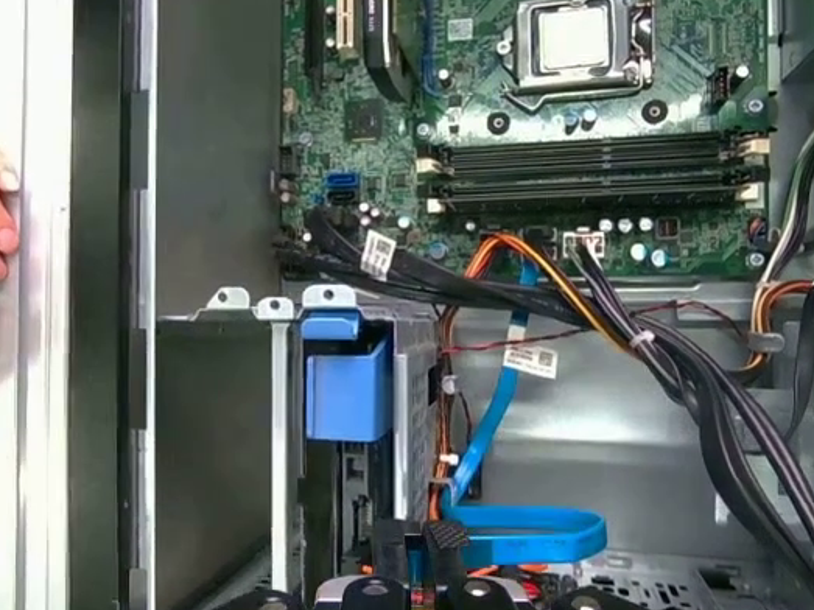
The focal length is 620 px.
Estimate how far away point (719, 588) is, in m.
0.296
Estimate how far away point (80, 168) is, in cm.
19.7
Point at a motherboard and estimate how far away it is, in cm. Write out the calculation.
Position in the image: (554, 86)
Endpoints: (282, 104), (771, 104)
Size in pixels = 771 − 282 = 489 px
True size ≈ 24.7 cm
Distance from the camera = focal length × true size ÷ size in pixels = 620 × 24.7 ÷ 489 = 31.3 cm
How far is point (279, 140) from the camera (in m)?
0.346
